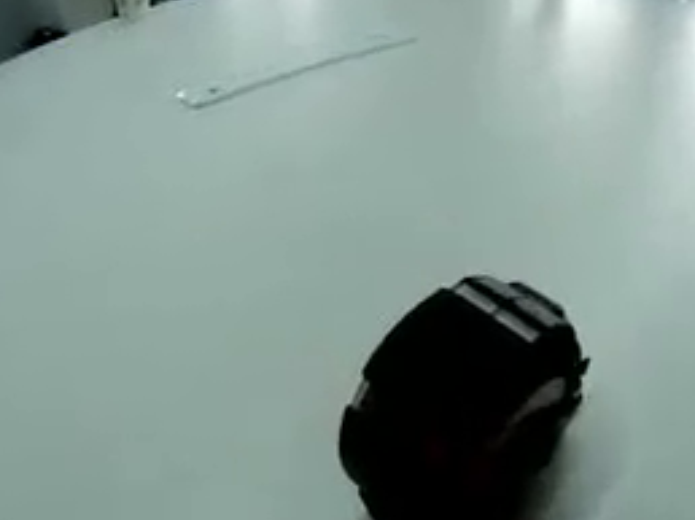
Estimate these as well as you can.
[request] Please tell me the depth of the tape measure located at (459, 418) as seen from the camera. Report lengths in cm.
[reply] 14.8 centimeters
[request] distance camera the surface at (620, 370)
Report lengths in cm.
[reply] 25.2 centimeters
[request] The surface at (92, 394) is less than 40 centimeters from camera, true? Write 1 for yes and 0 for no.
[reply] 1
